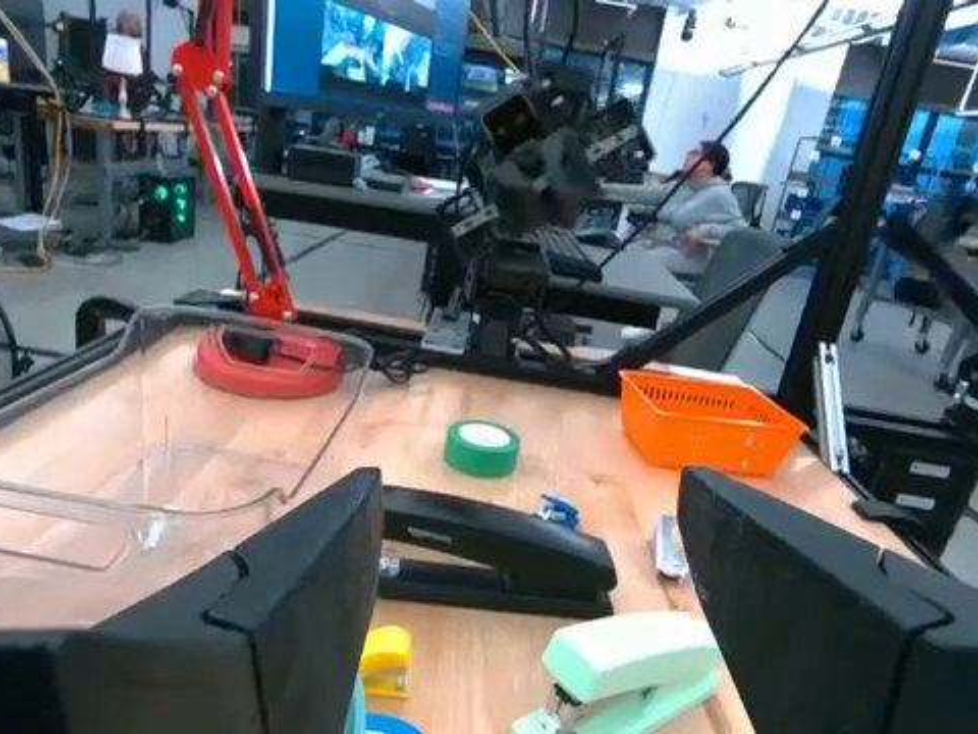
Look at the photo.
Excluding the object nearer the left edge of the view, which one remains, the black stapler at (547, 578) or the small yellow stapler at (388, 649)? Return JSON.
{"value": "the black stapler"}

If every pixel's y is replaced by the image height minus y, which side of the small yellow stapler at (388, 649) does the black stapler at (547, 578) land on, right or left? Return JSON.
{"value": "right"}

